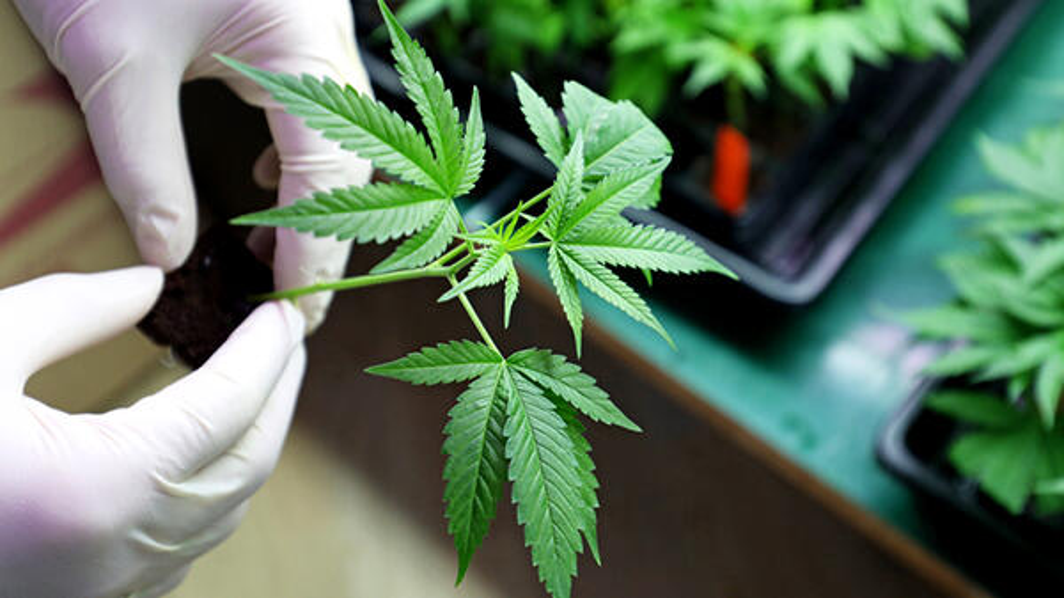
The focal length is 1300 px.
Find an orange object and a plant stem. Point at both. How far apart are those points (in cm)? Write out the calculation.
Orange object: pixel (731, 169), depth ~ 57.7 cm
Plant stem: pixel (355, 283), depth ~ 37.3 cm
Offset across the image ~ 14.9 cm
Depth offset = 57.7 - 37.3 = 20.4 cm
Distance = sqrt(offset across the image**2 + depth offset**2) = sqrt(14.9**2 + 20.4**2) = 25.3 cm
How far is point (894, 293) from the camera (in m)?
0.593
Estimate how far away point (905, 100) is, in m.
0.623
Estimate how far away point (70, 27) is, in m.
0.397
